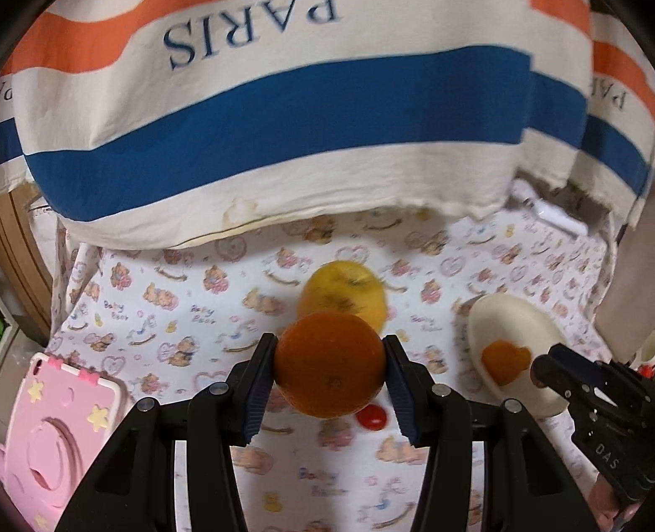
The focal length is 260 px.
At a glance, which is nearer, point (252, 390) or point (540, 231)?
point (252, 390)

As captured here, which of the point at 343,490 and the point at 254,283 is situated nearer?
the point at 343,490

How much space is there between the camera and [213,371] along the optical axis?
8.32 inches

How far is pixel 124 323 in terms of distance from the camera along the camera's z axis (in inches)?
9.69

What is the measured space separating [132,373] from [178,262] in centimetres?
13.7

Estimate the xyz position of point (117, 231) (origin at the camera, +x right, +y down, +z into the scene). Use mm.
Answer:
(-159, -27, 146)

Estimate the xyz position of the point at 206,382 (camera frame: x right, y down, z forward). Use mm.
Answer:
(-112, 107, 201)

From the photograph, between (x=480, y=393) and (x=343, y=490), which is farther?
(x=480, y=393)

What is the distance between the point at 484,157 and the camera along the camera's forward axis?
0.120 m

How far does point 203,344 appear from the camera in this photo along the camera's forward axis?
0.766 ft

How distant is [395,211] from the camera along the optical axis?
0.799ft

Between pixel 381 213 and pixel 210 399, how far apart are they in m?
0.221

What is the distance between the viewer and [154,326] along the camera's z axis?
252mm

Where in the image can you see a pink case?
(56, 429)

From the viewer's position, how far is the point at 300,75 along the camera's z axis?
0.133 m

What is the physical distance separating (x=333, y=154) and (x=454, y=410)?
0.158 m

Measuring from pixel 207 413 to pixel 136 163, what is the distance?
0.183m

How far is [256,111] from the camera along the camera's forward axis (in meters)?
0.144
